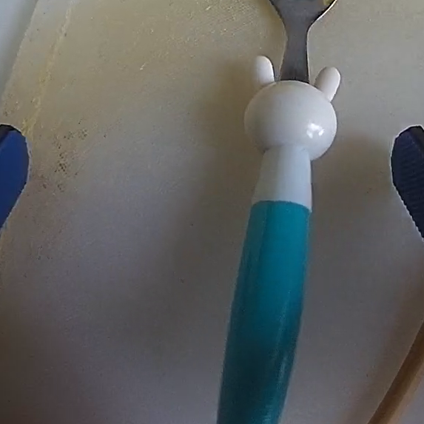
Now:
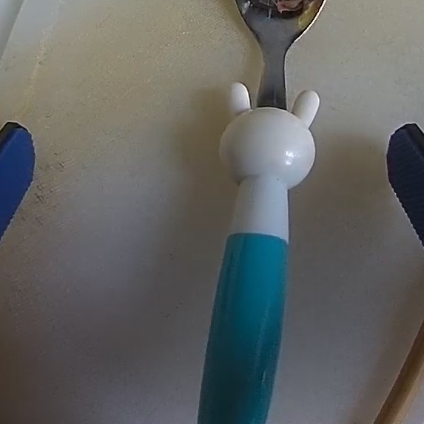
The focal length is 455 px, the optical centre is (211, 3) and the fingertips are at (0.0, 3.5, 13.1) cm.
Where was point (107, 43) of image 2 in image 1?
[131, 16]
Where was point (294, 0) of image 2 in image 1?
out of view
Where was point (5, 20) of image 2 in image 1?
out of view
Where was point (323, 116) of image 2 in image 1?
[344, 92]
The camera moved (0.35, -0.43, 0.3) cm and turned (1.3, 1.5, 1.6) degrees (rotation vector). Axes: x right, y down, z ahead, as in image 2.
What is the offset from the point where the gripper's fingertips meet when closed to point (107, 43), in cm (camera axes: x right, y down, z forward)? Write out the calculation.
Match in image 1: (131, 16)
Lens distortion: small
Corrected for the turn = (131, 16) rotated by (-1.3, -1.5, -1.6) degrees = (119, 29)
Disparity in y = 29 - 43 = -14 px
Pixels from centre = 29 - 3 = 26 px
Depth = (focal length × move down - pixels from centre × move ahead) / disparity = (455 × (-0.43) - 26 × 0.3) / (-14) = (-195.65 - 7.8) / (-14) = -203.45 / (-14) = 14.5 cm
Right of the camera = (x - centre x) × depth / focal length = (107 - 211) × 14.5 / 455 = -3.3 cm
Down from the camera = (y - centre y) × depth / focal length = (43 - 3) × 14.5 / 455 = 1.3 cm
From the fingertips = (right, down, depth) - fingertips = (-3.3, 1.3, 14.5) - (0.0, 3.5, 13.1) = (-3.3, -2.2, 1.4) cm
Between the fingers? no
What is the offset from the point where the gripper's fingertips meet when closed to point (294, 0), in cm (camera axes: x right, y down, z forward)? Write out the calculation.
Match in image 1: out of view, so can't triangulate
Depth ≈ 14.0 cm
Right of the camera = (x - centre x) × depth / focal length = (294 - 211) × 14.0 / 455 = 2.6 cm
Down from the camera = (y - centre y) × depth / focal length = (0 - 3) × 14.0 / 455 = -0.1 cm
From the fingertips = (right, down, depth) - fingertips = (2.6, -0.1, 14.0) - (0.0, 3.5, 13.1) = (2.6, -3.6, 0.9) cm
Between the fingers? no
